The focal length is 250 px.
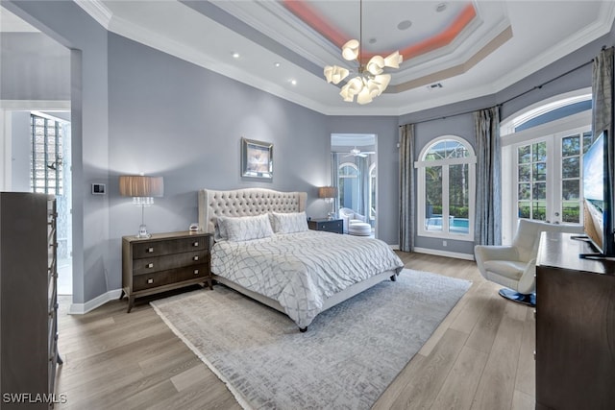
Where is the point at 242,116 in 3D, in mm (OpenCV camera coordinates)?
(-1118, -1524, 4344)

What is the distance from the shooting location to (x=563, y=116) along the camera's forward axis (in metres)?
3.58

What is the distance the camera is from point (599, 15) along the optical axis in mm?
2809

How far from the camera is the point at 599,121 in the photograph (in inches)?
107

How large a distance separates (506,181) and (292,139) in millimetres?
4099

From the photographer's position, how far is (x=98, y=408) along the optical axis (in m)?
1.50

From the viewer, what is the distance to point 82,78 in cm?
268

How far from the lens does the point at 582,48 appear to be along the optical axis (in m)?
3.12

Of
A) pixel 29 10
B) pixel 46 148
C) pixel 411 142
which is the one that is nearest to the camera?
pixel 29 10

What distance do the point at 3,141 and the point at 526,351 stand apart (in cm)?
680

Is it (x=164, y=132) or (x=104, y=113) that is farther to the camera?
(x=164, y=132)

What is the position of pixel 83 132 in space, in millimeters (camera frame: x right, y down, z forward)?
(-2405, -783, 2701)

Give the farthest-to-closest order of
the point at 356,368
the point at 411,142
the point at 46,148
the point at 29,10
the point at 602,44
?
the point at 411,142 > the point at 46,148 > the point at 602,44 > the point at 29,10 > the point at 356,368

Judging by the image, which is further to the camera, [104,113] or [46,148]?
[46,148]

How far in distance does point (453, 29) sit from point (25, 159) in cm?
698

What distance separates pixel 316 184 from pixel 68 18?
4.45 m

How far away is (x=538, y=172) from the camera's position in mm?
4004

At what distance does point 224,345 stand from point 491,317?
2.69m

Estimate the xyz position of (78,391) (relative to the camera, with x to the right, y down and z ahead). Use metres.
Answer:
(-1.48, 1.21, 1.63)

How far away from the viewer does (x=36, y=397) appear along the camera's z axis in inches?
45.9

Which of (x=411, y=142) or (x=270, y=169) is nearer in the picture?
(x=270, y=169)

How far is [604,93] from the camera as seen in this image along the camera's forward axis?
8.89 feet

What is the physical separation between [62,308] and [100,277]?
458 millimetres
